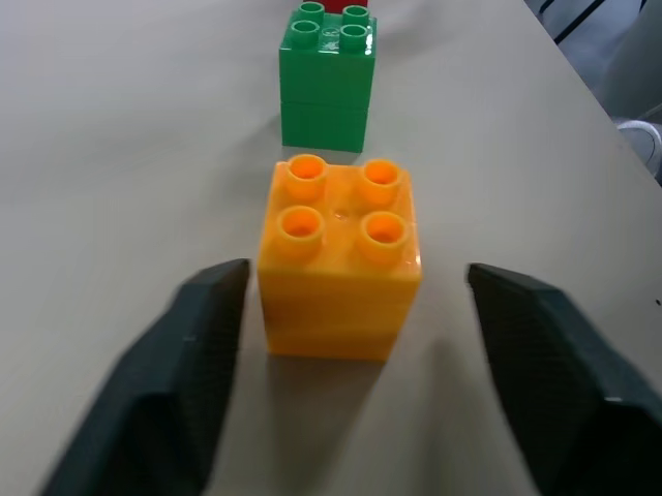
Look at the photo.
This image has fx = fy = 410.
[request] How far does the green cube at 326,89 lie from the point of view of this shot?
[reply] approx. 14.0 centimeters
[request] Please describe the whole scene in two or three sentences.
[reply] An orange toy brick with four round studs stands on a plain, light greyish surface, near two dark gripper fingers. Behind it is a green studded block, with part of something red just visible at the top edge. The edge of the surface runs down the right side of the photo.
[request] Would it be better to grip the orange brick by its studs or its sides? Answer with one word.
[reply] Sides
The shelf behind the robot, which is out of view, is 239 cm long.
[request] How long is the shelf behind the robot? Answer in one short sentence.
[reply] The shelf is 239 cm long.
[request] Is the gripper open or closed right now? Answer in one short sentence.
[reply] The gripper is open.
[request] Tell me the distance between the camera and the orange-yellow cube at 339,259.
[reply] approx. 7.9 centimeters
